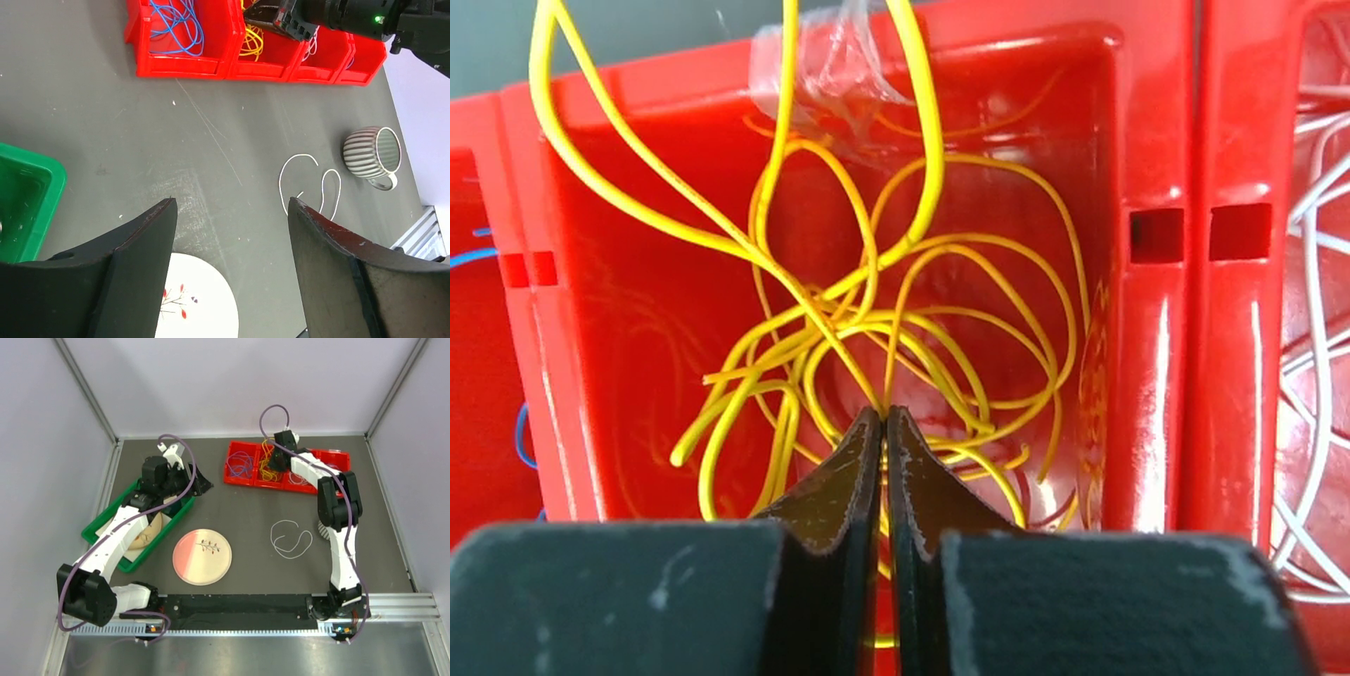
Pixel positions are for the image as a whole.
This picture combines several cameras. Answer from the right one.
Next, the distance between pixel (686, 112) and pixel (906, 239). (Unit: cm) Straight line: 4.5 centimeters.
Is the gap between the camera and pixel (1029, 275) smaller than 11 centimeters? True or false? False.
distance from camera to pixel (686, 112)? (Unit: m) 0.094 meters, roughly.
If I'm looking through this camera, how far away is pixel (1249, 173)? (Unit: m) Close to 0.068 meters.
